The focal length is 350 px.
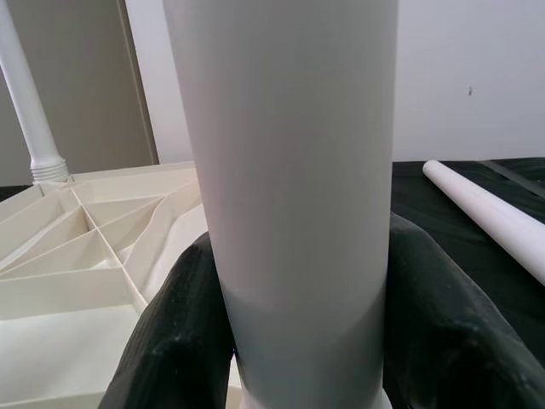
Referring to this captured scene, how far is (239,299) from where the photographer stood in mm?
63

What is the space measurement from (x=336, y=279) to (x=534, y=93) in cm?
55.7

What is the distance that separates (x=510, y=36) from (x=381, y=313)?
543mm

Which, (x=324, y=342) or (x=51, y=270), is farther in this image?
(x=51, y=270)

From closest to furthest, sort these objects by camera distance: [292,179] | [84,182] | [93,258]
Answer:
1. [292,179]
2. [93,258]
3. [84,182]

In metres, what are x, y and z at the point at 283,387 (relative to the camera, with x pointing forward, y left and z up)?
(0.067, -0.002, -0.036)

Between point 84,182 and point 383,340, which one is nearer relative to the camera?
point 383,340

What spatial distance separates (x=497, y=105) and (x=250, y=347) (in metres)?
0.546

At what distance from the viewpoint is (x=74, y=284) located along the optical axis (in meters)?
0.276

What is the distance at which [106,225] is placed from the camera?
35.1cm

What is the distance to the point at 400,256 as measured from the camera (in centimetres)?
6.5

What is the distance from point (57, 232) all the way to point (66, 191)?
0.470 feet

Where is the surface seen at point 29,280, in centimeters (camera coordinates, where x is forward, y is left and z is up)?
(27.1, 19.2, -6.2)

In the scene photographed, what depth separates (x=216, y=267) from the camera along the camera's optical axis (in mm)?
67

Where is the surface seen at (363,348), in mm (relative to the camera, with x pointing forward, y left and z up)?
(65, -17, -28)

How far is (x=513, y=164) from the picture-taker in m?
0.486

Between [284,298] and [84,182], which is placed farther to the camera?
[84,182]

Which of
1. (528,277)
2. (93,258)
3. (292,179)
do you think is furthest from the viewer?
(93,258)

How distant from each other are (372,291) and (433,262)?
1.2 centimetres

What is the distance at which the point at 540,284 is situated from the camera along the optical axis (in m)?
0.244

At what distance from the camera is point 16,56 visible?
47.6 cm

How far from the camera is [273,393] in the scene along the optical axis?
69mm

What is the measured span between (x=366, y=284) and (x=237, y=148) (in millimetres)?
32
